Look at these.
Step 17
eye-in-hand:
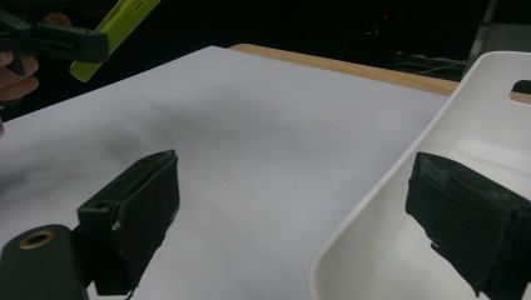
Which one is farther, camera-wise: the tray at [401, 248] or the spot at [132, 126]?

the spot at [132, 126]

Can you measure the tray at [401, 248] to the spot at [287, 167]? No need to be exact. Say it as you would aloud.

thirteen centimetres

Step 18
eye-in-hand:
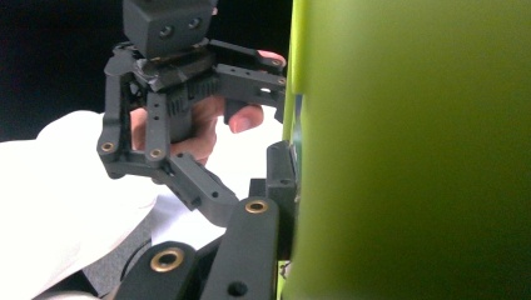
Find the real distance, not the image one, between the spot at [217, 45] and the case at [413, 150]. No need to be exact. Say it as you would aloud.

eighteen centimetres

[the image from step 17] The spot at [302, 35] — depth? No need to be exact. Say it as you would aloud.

one hundred fifty centimetres

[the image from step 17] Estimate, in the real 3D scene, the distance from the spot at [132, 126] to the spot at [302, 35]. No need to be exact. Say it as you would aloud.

one hundred thirty-two centimetres

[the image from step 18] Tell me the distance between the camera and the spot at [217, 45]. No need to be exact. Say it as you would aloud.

twenty centimetres

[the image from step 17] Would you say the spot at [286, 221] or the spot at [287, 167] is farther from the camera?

the spot at [287, 167]

